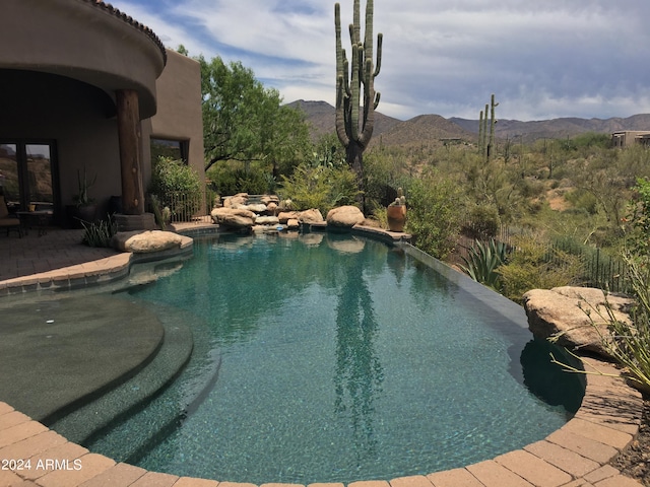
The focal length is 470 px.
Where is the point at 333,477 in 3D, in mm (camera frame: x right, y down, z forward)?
(60, 1635, 3293)

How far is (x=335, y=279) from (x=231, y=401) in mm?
5189

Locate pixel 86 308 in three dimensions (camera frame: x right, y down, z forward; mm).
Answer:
(-3256, 896, 6445)

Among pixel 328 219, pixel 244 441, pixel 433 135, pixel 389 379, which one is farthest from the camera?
pixel 433 135

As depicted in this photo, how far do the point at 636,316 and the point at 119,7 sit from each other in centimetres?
954

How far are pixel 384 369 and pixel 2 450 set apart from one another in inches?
134

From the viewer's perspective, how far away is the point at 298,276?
9555mm

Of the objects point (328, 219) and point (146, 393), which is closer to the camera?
point (146, 393)

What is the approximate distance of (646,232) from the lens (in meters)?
5.00

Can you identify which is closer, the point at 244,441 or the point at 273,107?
the point at 244,441

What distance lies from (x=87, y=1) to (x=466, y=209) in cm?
1113

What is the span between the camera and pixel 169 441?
12.1ft

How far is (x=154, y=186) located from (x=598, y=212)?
575 inches

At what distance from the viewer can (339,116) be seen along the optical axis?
18.4 meters

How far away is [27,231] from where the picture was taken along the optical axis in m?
12.0

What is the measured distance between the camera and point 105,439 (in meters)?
3.64

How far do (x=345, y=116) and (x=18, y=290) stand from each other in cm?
1396

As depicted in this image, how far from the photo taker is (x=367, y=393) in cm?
453

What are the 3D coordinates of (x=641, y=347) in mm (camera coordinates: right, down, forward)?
(2459, 809, 3664)

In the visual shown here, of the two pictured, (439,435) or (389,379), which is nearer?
(439,435)

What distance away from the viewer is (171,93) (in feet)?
50.8

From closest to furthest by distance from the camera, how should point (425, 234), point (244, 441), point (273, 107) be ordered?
point (244, 441)
point (425, 234)
point (273, 107)

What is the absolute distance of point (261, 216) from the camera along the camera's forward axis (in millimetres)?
17141
